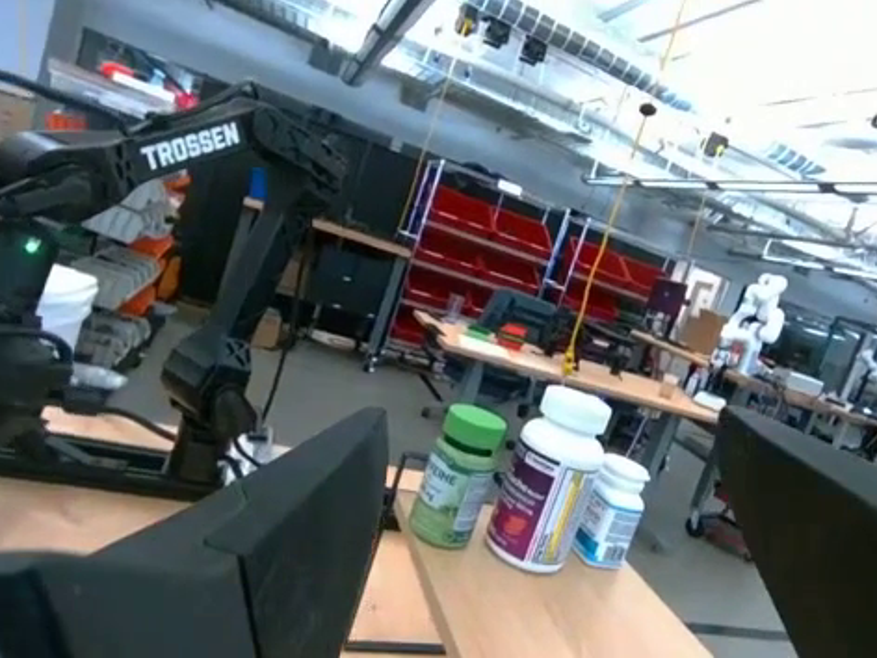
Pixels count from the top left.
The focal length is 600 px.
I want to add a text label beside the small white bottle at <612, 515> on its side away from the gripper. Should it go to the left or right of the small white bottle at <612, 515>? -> right
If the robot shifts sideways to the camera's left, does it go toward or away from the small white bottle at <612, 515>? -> away from
